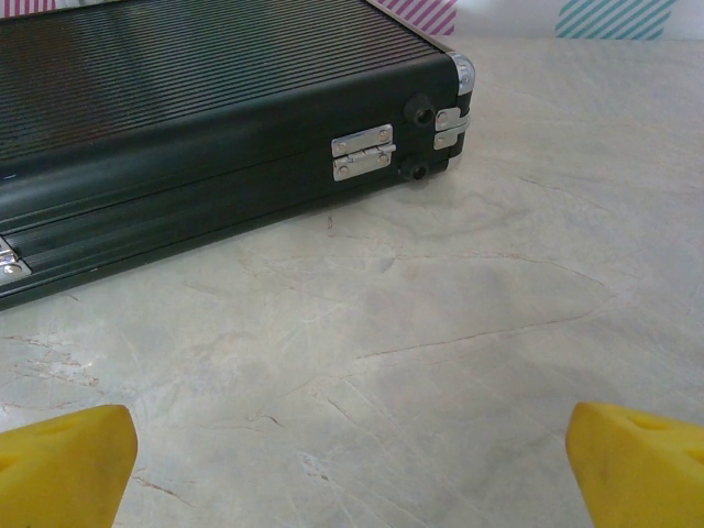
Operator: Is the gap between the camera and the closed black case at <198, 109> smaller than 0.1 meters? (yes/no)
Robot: no
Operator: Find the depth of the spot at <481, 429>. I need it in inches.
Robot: about 6.1 inches
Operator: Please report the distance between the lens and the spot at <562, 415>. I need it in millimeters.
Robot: about 158 millimeters
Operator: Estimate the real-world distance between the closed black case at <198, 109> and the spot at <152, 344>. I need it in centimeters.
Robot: about 10.3 centimeters
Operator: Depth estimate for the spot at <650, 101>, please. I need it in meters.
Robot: about 0.305 meters
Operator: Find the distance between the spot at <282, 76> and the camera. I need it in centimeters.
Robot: about 19.8 centimeters
